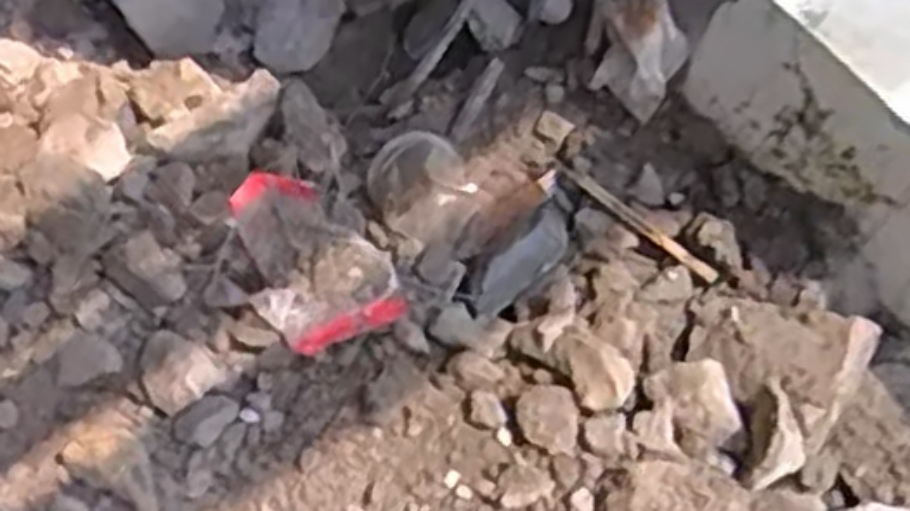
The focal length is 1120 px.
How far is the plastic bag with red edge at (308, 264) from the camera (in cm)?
79.6
